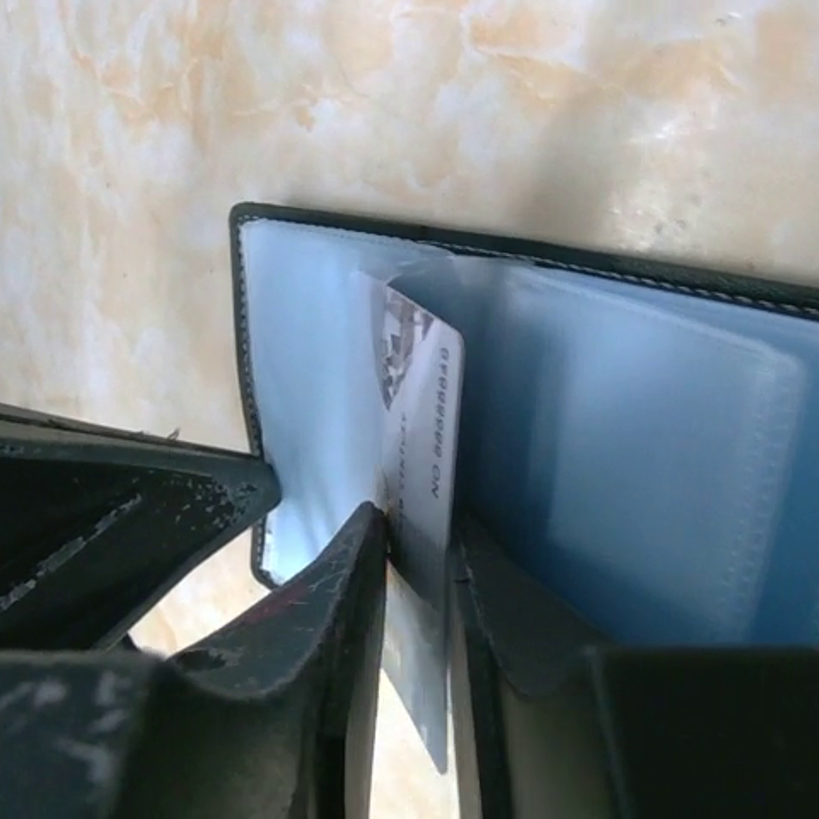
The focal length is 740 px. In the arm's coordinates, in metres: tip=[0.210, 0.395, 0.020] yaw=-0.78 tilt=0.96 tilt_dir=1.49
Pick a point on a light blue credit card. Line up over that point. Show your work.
Light blue credit card: pixel (420, 427)
Spot straight below the gripper: (450, 505)
Error right in the image: about 0.009 m (measured parallel to the ground, though from here the point appears left of the landing spot)
Error up in the image: about 0.020 m
Image right, in the arm's axes = (cos(yaw), sin(yaw)) = (cos(-0.78), sin(-0.78)) = (0.711, -0.703)
Image up, in the arm's axes = (-sin(yaw), cos(yaw)) = (0.703, 0.711)
Move = error right * image right + error up * image up = 0.009 * (0.711, -0.703) + 0.020 * (0.703, 0.711) = (0.020, 0.008) m
New position = tip + move = (0.210, 0.395) + (0.020, 0.008) = (0.230, 0.403) m
Length of the move = sqrt(0.020^2 + 0.008^2) = 0.022 m
Lined up before moving (within 0.02 m)? 0.022 >= 0.02, so no
